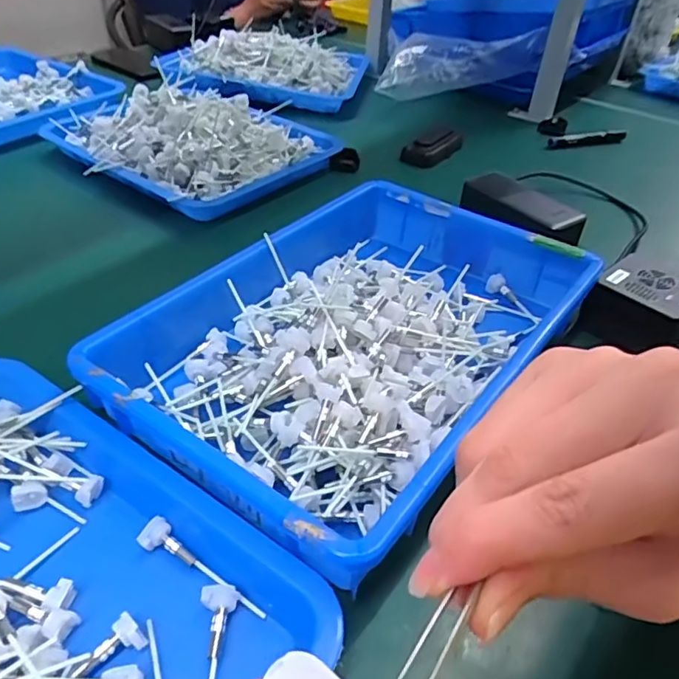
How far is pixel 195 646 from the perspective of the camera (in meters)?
0.291

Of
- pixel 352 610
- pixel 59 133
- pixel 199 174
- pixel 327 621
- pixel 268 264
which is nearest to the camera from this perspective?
pixel 327 621

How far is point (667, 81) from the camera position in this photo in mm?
1160

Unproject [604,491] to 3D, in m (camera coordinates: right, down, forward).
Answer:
(0.060, 0.034, 0.129)

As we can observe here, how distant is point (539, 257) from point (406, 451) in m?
0.261

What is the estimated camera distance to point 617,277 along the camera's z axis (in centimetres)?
49.2

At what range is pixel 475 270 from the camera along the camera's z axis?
56.0 centimetres

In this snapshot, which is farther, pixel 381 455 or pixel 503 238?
pixel 503 238

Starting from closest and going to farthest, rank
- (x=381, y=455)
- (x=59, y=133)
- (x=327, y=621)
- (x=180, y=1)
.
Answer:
(x=327, y=621) → (x=381, y=455) → (x=59, y=133) → (x=180, y=1)

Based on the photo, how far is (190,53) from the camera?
90.3cm

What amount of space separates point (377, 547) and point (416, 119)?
81.4cm

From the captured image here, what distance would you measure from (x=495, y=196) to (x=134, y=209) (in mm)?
392

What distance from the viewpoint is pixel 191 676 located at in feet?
0.922

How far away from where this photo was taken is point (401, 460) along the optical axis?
0.342 metres

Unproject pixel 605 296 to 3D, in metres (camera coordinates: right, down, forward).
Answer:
(0.223, -0.036, 0.486)

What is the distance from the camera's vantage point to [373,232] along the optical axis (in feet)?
1.966

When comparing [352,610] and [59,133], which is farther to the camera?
[59,133]

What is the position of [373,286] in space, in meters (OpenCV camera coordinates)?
(0.028, -0.044, 0.490)

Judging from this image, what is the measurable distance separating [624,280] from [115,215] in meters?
0.522

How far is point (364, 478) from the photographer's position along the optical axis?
336 mm

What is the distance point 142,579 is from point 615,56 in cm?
129.2

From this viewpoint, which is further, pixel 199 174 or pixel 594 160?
pixel 594 160
